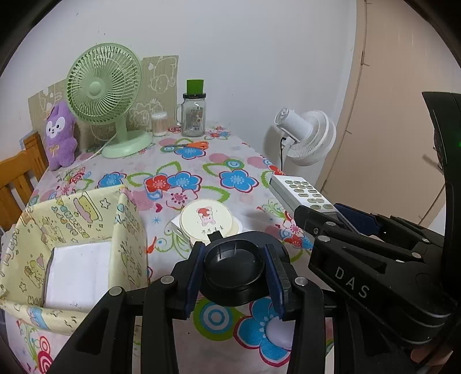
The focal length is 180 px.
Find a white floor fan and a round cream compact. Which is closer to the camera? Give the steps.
White floor fan: pixel (305, 135), depth ≈ 68.8 cm
Round cream compact: pixel (206, 220), depth ≈ 23.5 cm
Comparison: 23.5 < 68.8
Closer: round cream compact
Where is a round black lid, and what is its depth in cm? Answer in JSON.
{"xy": [234, 266], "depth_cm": 11.2}
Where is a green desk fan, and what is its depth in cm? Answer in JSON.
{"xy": [107, 95], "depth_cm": 26.7}
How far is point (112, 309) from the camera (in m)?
0.05
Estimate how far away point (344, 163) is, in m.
1.03
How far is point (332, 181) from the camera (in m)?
1.18
